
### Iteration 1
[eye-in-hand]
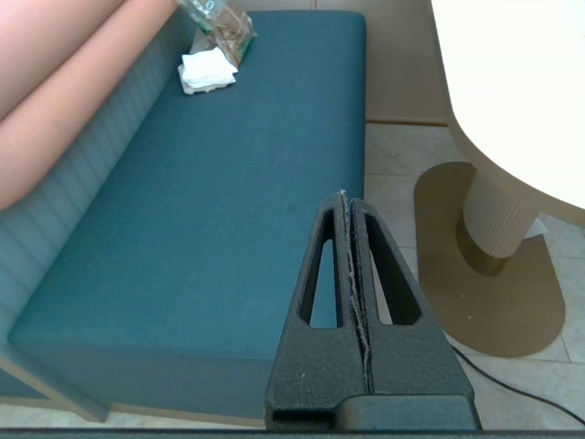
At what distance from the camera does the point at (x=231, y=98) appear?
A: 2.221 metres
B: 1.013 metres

B: 1.013 metres

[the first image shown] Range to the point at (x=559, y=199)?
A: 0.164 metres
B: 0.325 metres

B: 0.325 metres


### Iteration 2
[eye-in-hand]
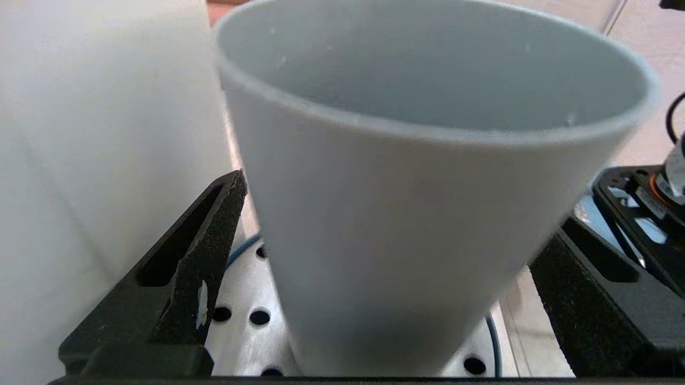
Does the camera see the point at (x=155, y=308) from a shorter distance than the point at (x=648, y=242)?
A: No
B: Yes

B: Yes

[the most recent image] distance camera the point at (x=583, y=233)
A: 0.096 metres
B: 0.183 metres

A: 0.096 metres


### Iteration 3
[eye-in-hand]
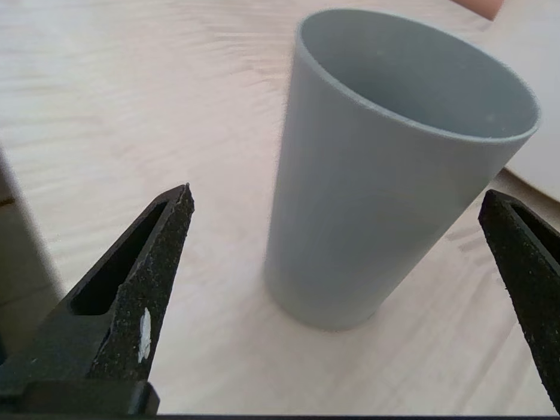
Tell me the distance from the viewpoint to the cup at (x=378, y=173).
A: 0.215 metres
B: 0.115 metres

B: 0.115 metres

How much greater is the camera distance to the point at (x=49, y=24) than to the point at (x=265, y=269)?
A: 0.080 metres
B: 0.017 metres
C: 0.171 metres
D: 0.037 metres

C: 0.171 metres

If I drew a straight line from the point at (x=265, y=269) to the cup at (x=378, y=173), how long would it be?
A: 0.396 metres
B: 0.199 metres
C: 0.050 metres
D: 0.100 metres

D: 0.100 metres

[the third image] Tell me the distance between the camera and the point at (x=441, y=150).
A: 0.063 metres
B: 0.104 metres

B: 0.104 metres

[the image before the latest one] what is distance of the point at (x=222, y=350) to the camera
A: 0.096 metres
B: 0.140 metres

B: 0.140 metres

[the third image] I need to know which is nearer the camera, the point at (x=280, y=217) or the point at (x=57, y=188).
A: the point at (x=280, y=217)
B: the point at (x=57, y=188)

A: the point at (x=280, y=217)

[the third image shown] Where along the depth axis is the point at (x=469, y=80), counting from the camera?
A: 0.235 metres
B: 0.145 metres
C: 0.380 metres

B: 0.145 metres

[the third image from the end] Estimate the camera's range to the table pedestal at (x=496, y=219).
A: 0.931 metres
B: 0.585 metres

A: 0.931 metres

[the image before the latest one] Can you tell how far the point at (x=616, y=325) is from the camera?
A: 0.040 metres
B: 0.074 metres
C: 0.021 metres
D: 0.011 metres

B: 0.074 metres

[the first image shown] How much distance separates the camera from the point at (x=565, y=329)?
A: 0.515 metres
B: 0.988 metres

B: 0.988 metres

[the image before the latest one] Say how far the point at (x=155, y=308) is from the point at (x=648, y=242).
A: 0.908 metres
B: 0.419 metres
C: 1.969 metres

B: 0.419 metres

